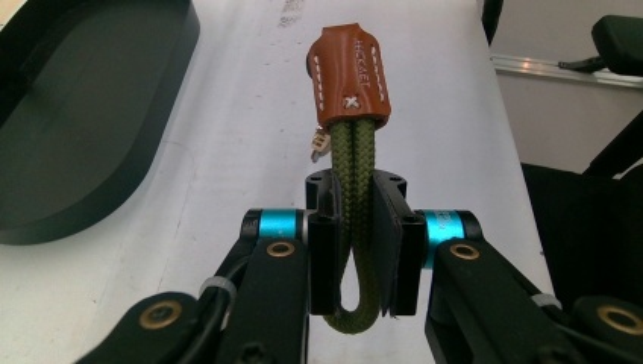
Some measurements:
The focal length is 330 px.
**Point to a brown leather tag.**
(349, 78)

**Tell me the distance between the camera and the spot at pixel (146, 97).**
292 millimeters.

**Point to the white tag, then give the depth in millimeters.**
Not visible.

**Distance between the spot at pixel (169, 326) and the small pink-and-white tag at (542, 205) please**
No small pink-and-white tag in view.

